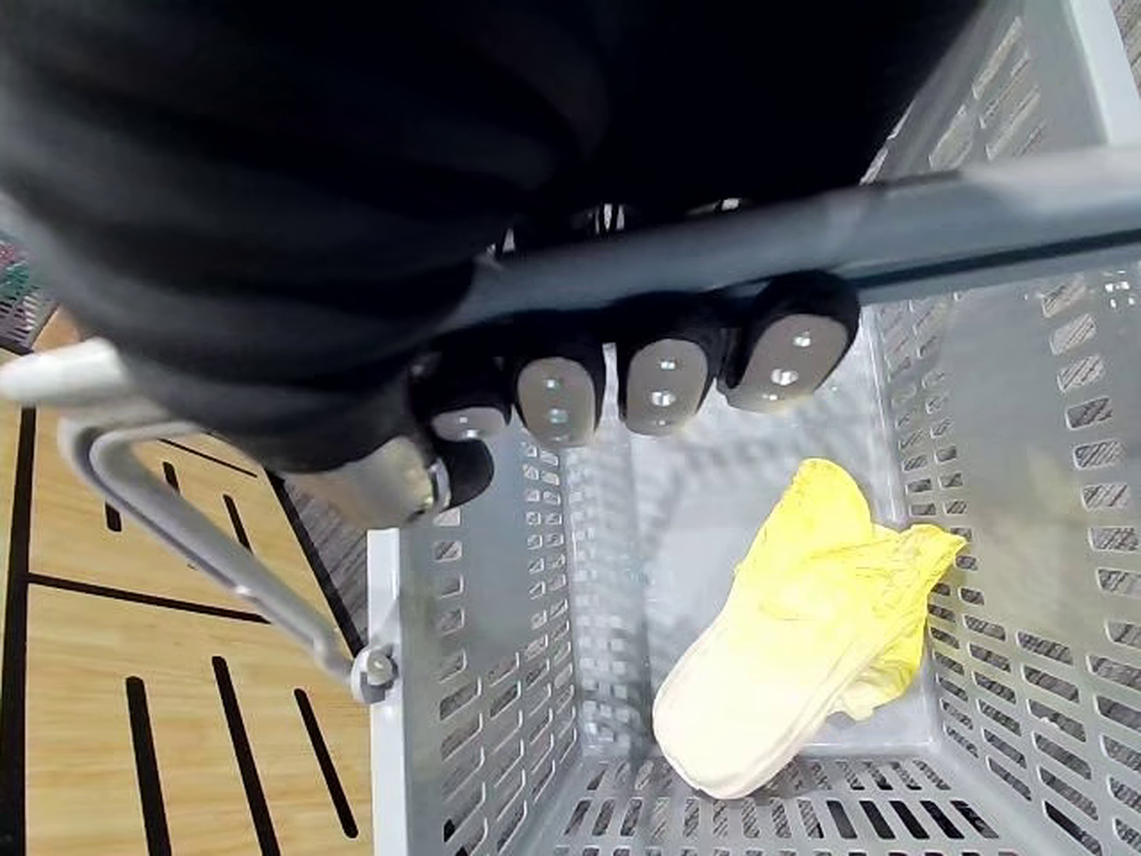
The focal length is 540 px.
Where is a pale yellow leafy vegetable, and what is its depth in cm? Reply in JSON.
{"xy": [801, 626], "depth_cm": 27.9}
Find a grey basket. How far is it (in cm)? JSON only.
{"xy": [517, 694], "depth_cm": 27.2}
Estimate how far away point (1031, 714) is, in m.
0.210
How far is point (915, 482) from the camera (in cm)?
28.3
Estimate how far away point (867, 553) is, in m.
0.285
